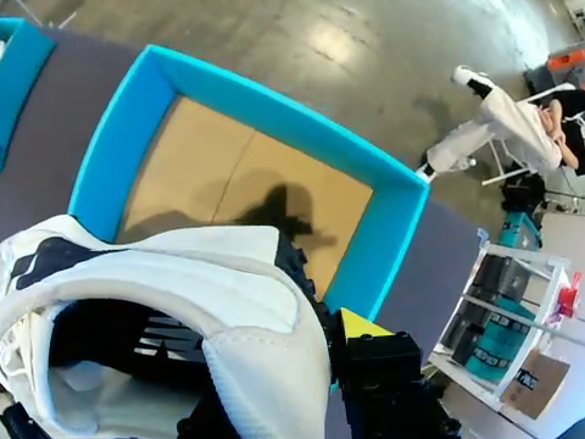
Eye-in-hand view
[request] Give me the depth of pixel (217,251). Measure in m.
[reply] 0.102 m.
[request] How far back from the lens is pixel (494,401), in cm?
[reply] 67.2 cm.
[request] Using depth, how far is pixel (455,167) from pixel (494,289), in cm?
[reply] 73.9 cm.
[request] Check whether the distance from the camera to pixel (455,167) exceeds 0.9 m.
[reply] Yes.
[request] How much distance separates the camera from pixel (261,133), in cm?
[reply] 36.7 cm.
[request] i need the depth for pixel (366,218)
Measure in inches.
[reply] 15.2 in.
